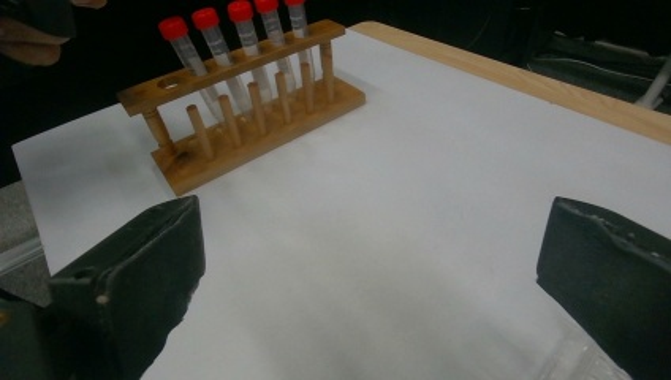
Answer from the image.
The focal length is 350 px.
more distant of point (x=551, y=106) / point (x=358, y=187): Point (x=551, y=106).
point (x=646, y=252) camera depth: 61 mm.
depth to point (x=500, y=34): 1439 mm.
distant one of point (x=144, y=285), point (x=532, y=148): Point (x=532, y=148).
